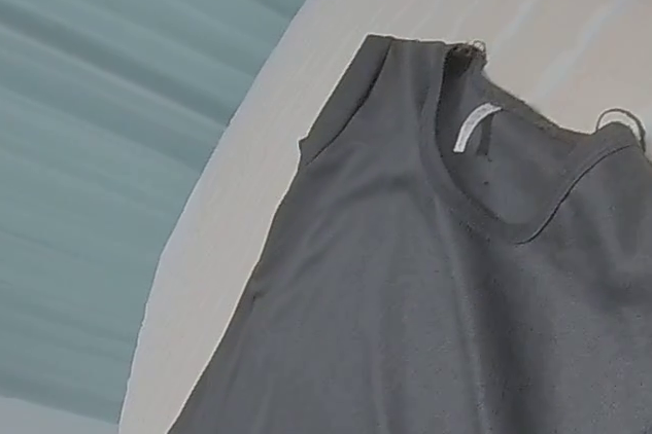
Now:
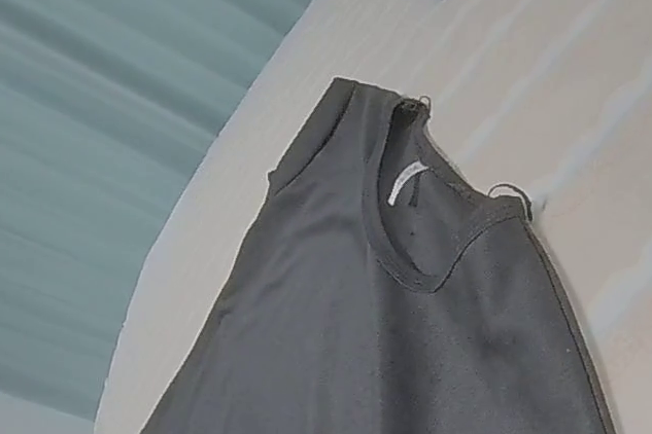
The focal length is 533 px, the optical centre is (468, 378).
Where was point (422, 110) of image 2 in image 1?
[477, 56]
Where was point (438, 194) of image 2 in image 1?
[520, 134]
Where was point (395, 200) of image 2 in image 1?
[462, 147]
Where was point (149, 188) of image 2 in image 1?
[160, 184]
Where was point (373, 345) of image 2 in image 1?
[458, 306]
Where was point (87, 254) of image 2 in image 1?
[100, 255]
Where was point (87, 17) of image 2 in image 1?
[85, 14]
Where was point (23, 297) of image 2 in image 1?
[38, 303]
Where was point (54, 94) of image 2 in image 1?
[56, 94]
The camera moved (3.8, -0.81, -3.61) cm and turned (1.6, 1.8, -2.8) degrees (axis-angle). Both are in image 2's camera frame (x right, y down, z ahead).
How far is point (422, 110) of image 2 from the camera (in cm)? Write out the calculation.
Same point in image 1: (477, 56)
Lens distortion: too large to triangulate
Depth ~ 33.8 cm
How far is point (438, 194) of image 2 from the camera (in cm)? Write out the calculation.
Same point in image 1: (520, 134)
Lens distortion: too large to triangulate
Depth ~ 27.3 cm
